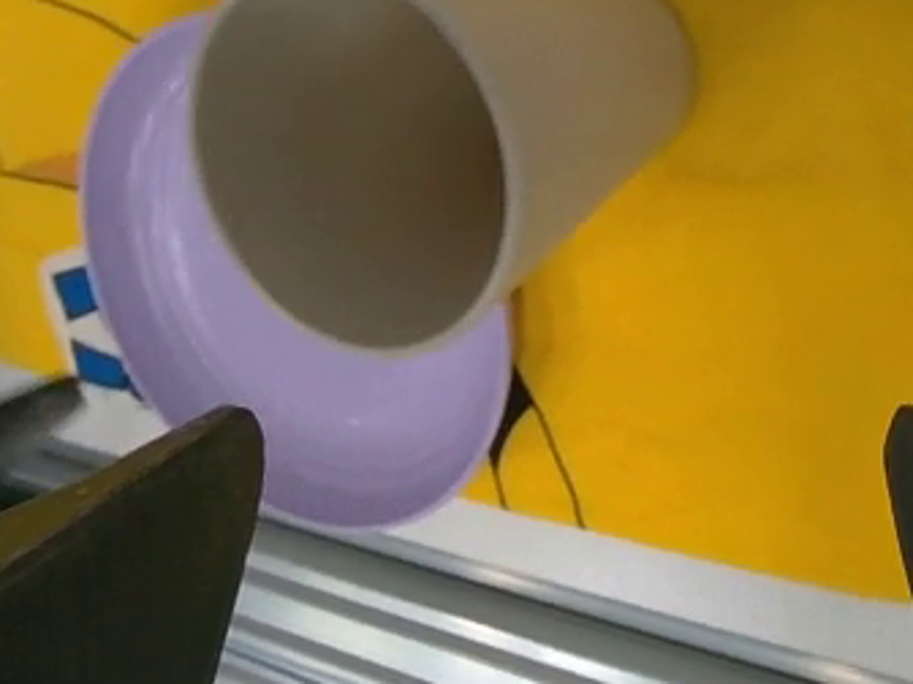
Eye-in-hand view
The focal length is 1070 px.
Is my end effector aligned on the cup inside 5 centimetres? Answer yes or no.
no
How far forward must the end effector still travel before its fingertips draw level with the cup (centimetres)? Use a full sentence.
The remaining forward travel before the fingers are even with the cup is 13.8 centimetres.
